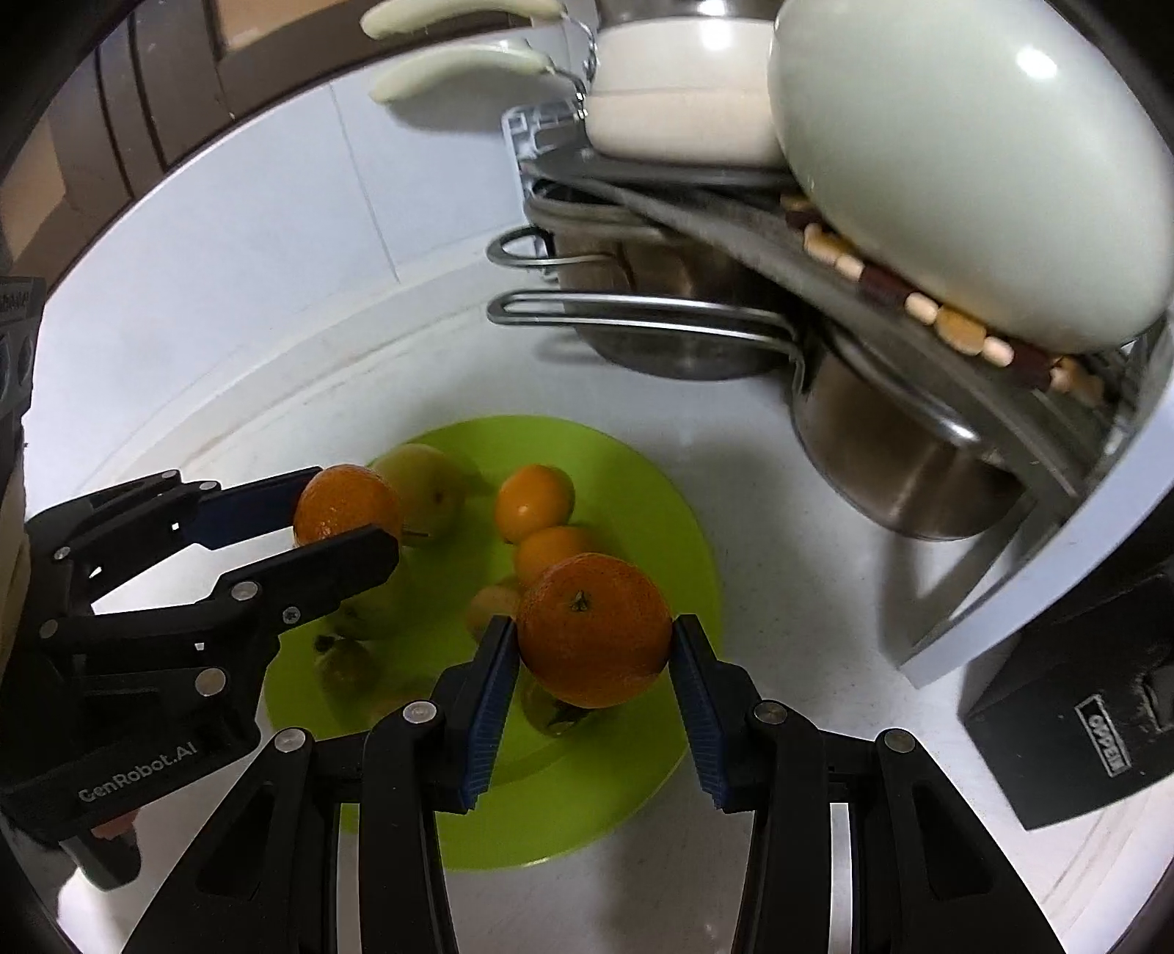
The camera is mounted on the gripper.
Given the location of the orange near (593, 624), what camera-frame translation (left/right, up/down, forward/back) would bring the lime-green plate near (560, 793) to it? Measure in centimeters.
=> right by 1.2, up by 7.5, back by 3.4
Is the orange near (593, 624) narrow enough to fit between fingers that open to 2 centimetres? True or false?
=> False
